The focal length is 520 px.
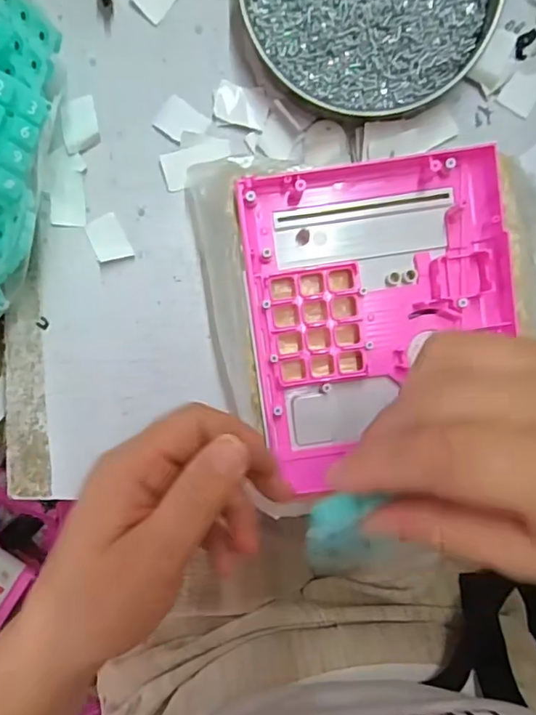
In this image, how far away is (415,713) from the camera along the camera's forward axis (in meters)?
0.234

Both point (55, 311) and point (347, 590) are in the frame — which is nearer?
point (55, 311)

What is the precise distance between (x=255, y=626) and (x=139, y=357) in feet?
0.703

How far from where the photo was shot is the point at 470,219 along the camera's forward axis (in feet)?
0.936

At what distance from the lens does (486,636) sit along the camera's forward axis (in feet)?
1.186

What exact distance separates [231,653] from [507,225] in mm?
324

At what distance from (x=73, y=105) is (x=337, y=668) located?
1.273 ft

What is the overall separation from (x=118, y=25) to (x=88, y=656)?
32.5cm

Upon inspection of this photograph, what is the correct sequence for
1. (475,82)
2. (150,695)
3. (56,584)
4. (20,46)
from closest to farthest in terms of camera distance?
(56,584) < (20,46) < (475,82) < (150,695)

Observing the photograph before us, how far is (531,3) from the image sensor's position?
1.064 feet

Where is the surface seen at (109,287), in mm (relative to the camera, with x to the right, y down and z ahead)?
(-94, -39, 308)

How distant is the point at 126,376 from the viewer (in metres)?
0.304

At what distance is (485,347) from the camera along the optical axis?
0.574 ft

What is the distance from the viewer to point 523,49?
0.321 metres

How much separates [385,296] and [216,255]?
9.3 cm

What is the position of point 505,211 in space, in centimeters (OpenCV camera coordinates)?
(12.1, -7.2, 28.1)

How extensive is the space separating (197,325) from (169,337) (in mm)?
18

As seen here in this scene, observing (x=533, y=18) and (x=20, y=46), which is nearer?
(x=20, y=46)

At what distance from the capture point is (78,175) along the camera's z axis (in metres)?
0.306

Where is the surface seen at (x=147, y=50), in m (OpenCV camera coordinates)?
(-0.069, -0.170, 0.311)

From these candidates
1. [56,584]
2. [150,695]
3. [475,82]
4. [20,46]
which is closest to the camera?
[56,584]

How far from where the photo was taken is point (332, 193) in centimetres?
28.6
